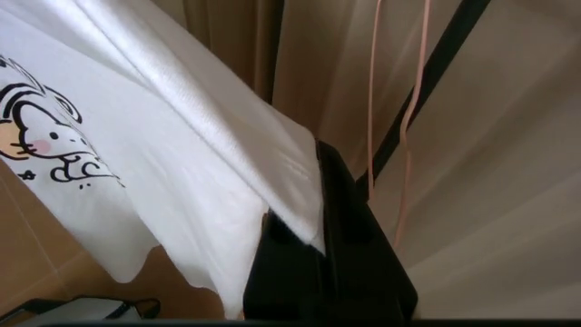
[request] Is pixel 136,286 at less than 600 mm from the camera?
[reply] No
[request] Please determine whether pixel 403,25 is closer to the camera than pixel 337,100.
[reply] Yes
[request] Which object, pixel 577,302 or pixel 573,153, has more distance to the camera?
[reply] Pixel 577,302
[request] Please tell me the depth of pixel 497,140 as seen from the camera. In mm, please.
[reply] 519 mm
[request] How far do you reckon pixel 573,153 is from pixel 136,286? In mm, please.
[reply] 1215 mm
